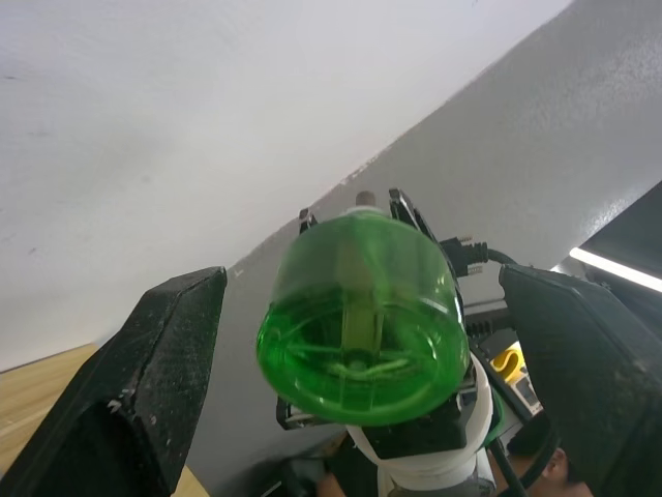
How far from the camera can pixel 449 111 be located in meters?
0.71

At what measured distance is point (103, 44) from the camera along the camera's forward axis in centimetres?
18.3

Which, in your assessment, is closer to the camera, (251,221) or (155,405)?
(155,405)

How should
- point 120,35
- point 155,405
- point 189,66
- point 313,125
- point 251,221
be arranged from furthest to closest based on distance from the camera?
point 251,221 > point 313,125 > point 189,66 > point 120,35 > point 155,405

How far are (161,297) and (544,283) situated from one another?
7.7 cm

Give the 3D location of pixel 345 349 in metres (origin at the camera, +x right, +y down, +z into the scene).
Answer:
(0.003, 0.021, 0.087)

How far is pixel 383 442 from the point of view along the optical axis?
0.533 ft

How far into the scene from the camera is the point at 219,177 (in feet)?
1.25

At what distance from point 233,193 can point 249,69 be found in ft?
0.57

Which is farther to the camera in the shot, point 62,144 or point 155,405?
point 62,144

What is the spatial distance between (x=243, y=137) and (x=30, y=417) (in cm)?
33.0

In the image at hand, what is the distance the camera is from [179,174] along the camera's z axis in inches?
12.81

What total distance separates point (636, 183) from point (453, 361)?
995 mm

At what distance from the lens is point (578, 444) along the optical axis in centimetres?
7.1

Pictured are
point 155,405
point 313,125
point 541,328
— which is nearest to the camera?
point 155,405

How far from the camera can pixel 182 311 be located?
3.00 inches

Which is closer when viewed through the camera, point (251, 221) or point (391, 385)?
point (391, 385)

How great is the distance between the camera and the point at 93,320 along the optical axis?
1.537 ft

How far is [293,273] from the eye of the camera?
0.10 metres

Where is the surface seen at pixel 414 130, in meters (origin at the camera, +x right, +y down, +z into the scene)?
(0.146, -0.200, 0.706)

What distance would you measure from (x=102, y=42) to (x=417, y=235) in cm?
16.8

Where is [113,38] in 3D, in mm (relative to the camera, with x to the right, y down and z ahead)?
(-97, -94, 184)

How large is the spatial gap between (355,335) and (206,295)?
0.113 ft
